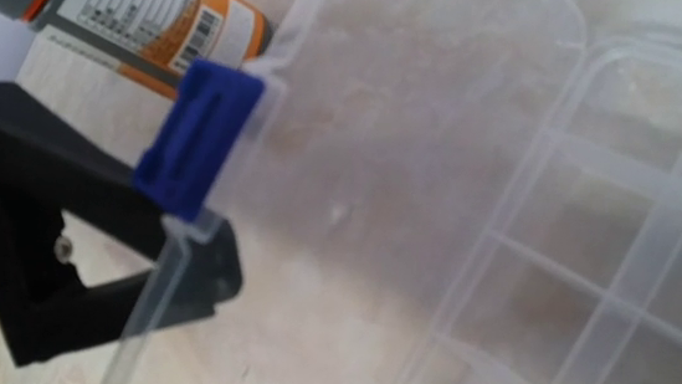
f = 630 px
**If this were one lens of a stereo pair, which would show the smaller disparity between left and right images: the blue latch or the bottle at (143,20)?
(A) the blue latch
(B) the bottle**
B

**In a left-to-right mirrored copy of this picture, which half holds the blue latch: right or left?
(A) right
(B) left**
A

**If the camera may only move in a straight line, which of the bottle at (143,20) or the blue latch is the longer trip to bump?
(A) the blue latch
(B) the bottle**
B

